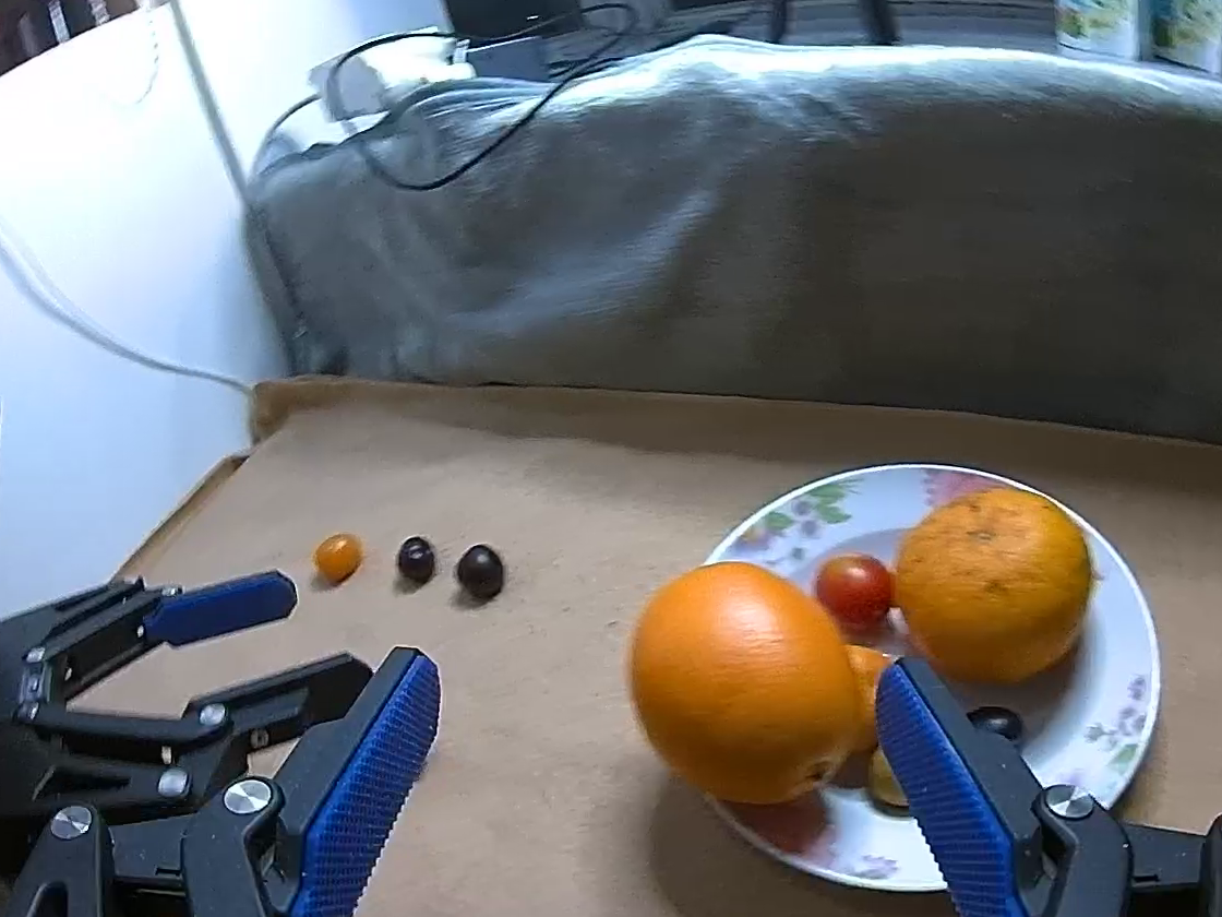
Starting above the small orange fruit at pixel column 741, row 679, does the gripper need to move left in the image to reach the dark fruit at pixel column 480, row 570? yes
Taking x as the pixel column, increasing rightward, which object would argmin over x return: the dark fruit at pixel column 480, row 570 or the small orange fruit at pixel column 741, row 679? the dark fruit
To focus on the dark fruit at pixel column 480, row 570 instead of the small orange fruit at pixel column 741, row 679, should a photographer set the lens farther or nearer? farther
If the wrist turned the camera toward the plate at pixel column 1086, row 713, would it be turning left or right? right
